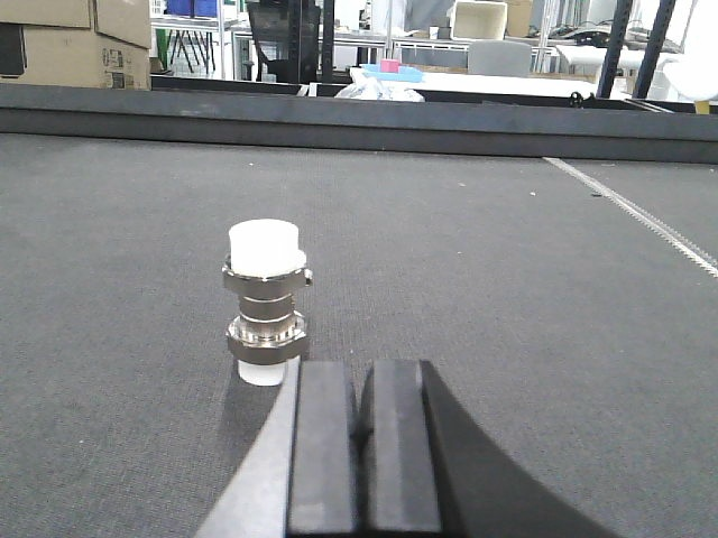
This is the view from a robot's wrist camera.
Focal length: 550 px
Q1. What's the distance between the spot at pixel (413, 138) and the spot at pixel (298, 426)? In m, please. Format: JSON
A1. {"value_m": 0.89}

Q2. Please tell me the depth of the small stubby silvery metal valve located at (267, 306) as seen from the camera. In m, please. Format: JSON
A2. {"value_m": 0.38}

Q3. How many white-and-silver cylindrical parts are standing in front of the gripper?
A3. There is one.

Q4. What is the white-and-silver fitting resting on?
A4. It is resting on a dark grey flat surface.

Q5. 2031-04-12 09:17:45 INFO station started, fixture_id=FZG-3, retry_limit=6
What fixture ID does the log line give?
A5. The fixture ID is FZG-3.

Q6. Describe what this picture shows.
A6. A gripper's dark fingers reach over a dark grey surface where a white and silvery metal cylindrical part stands upright, with boxes and other clutter in the background.

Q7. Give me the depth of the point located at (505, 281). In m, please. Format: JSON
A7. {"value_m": 0.49}

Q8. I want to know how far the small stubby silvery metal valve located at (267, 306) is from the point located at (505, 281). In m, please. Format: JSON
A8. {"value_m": 0.22}

